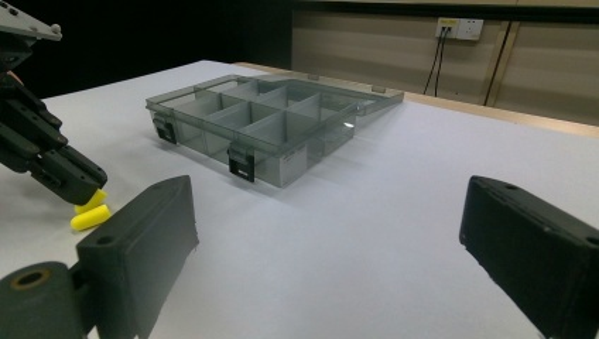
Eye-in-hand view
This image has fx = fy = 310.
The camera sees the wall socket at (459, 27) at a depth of 1269 millimetres.
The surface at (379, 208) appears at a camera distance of 235 millimetres.
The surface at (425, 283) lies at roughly 177 millimetres from the camera.
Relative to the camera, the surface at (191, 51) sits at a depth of 1003 millimetres.
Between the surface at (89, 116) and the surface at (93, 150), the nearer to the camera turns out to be the surface at (93, 150).
